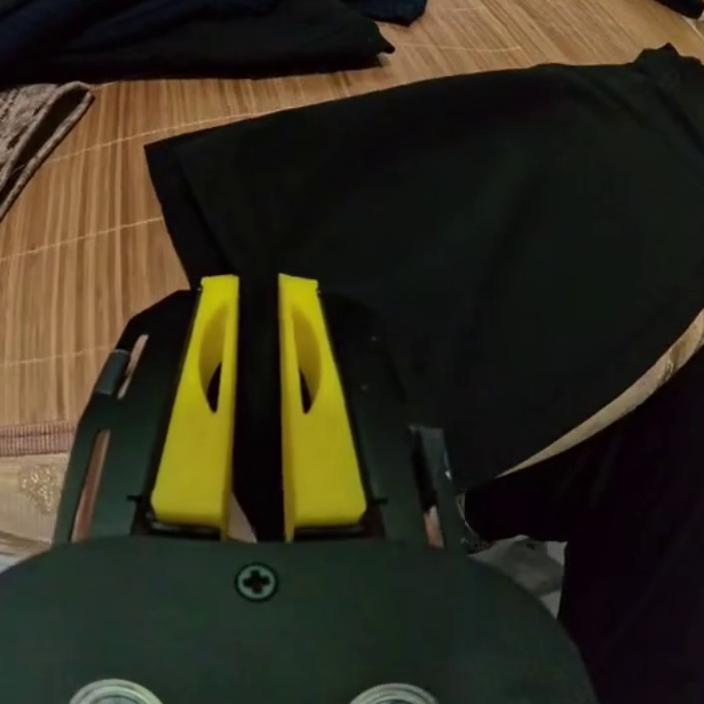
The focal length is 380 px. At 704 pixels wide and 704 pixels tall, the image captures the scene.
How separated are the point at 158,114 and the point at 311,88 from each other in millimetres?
157

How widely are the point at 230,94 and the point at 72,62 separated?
0.186 metres

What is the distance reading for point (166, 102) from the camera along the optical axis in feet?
0.923

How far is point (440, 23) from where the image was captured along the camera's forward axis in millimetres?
389

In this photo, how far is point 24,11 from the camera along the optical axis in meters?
0.168

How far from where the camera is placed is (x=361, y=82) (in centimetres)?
32.8

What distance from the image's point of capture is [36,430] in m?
0.209

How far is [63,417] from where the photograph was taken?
0.216 m

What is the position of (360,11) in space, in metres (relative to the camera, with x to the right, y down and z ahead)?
(0.037, -0.410, 0.347)

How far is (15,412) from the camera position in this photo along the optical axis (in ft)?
0.678

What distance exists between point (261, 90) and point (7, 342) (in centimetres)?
33.3

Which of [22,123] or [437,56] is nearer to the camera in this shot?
[22,123]

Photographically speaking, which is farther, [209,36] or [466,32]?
[466,32]

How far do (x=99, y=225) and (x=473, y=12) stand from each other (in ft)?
1.948

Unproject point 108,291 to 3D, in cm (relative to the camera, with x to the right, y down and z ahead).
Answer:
(-18.0, -4.1, 23.9)

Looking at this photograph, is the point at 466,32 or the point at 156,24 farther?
the point at 466,32

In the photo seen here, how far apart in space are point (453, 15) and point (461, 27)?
0.033 metres

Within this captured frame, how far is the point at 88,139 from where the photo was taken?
0.850ft

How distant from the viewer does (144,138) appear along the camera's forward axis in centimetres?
27.0

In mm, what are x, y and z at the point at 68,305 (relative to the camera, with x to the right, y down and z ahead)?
(-213, -30, 230)

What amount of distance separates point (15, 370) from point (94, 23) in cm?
35.4
